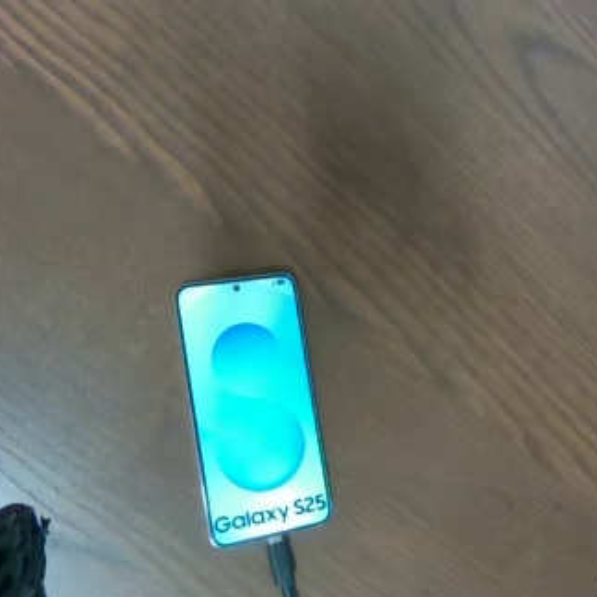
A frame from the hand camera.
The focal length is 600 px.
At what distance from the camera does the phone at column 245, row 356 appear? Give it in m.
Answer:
0.34 m
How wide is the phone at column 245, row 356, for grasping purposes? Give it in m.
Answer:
0.07 m
